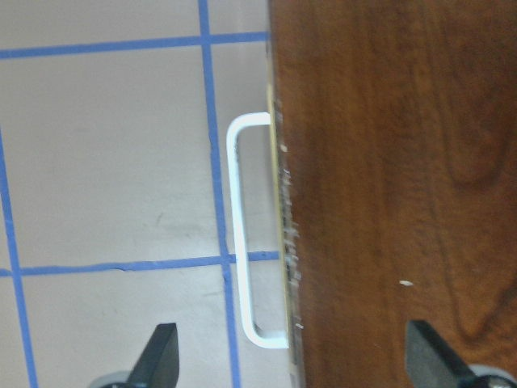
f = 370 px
tool tip to the white handle at (241, 234), distance please
(Unit: cm) Tell me briefly. approx 25.9cm
